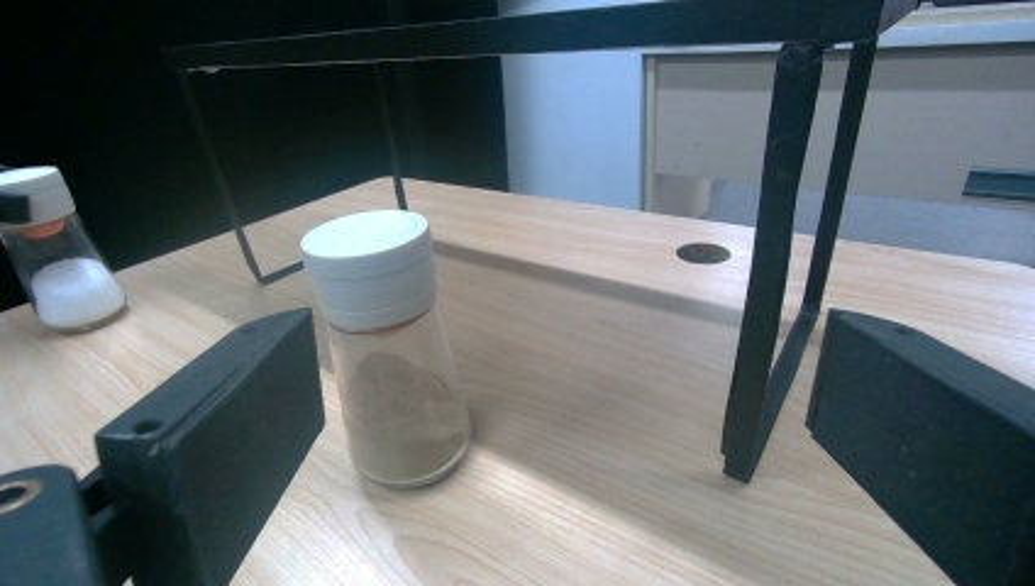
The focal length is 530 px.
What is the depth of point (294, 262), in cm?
70.2
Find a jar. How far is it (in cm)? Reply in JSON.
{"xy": [367, 257], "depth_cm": 26.2}
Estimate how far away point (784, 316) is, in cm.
47.1
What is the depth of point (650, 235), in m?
0.686
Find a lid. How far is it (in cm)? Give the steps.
Location: (37, 201)
Endpoints: (37, 167), (37, 223)
Apparent size = 223 - 167 = 56 px
True size ≈ 5.7 cm
Depth = focal length * true size / apparent size = 530 * 5.7 / 56 = 53.9 cm
